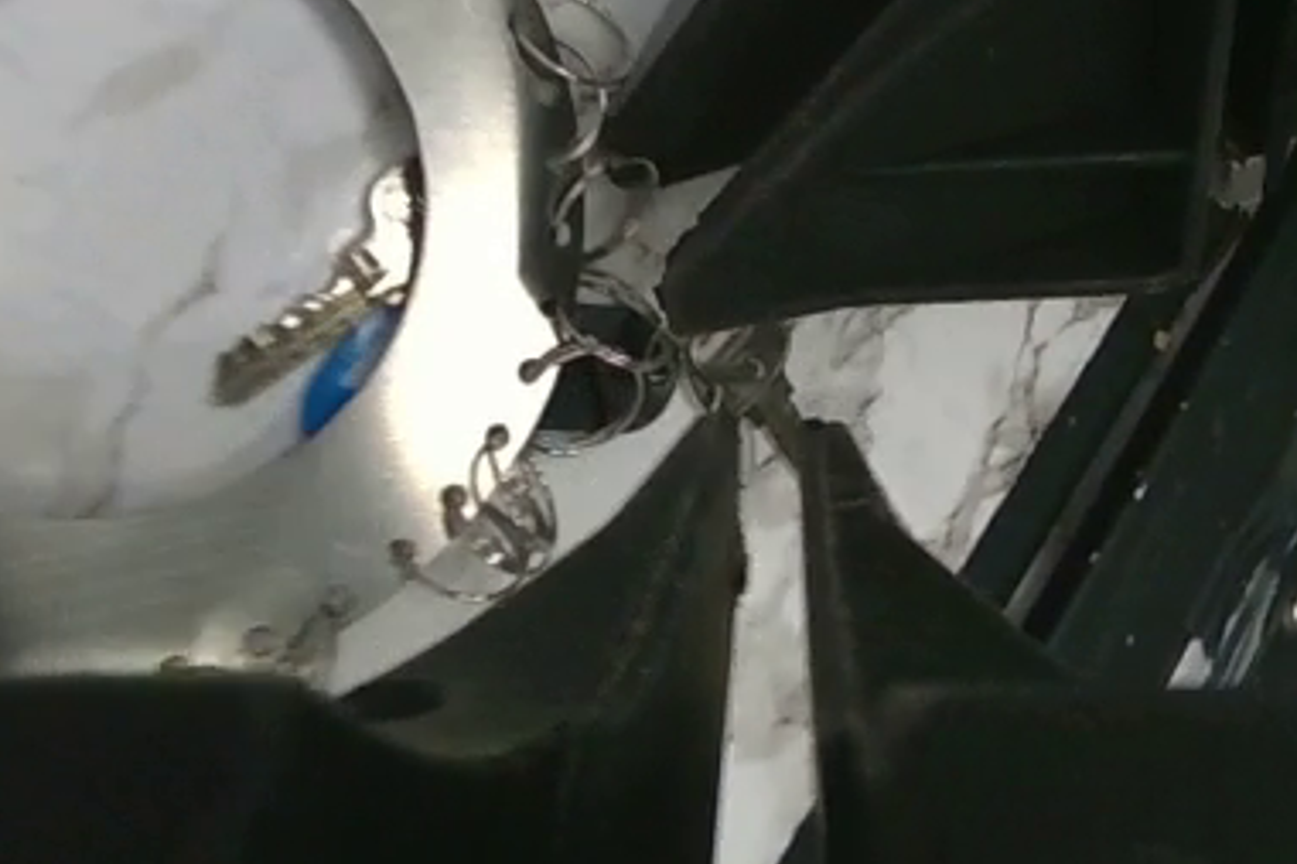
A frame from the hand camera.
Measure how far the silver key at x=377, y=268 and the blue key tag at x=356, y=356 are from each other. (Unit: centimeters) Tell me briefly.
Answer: Best guess: 1.4 cm.
